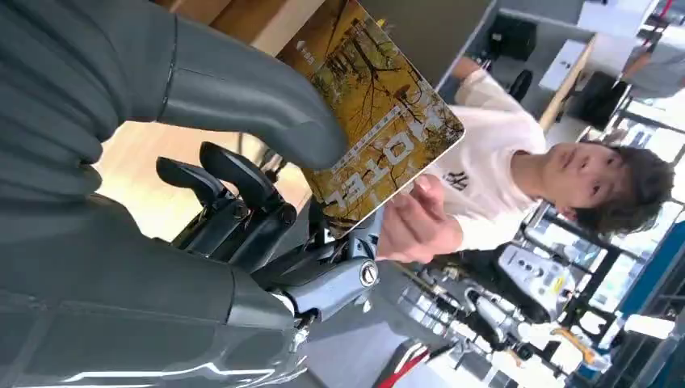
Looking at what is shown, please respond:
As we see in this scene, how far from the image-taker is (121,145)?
0.39 meters

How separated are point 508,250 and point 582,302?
0.45 m

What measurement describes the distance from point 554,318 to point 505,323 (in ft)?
0.83

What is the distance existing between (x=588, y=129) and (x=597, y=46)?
623 millimetres

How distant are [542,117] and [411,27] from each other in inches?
100.28

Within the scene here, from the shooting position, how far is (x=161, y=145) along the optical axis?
42.5cm

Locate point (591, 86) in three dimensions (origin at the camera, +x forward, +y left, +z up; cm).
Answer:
(278.3, -200.0, 88.9)

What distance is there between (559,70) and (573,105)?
0.44m

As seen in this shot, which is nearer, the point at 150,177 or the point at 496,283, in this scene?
the point at 150,177

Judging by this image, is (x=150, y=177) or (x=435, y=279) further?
(x=435, y=279)

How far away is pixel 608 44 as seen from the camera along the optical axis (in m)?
2.58

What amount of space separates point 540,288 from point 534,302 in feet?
0.26

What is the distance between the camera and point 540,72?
277.4cm

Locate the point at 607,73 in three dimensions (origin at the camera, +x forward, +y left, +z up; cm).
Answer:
(273.9, -209.8, 97.1)

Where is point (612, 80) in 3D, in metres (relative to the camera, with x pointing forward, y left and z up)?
(2.709, -2.112, 0.910)

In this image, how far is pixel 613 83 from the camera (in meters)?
2.70

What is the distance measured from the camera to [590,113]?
8.980 ft

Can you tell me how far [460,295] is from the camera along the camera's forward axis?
6.402ft

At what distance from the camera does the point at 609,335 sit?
1710 mm

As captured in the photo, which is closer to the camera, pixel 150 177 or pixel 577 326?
pixel 150 177

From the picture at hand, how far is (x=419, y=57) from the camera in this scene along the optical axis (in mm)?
385
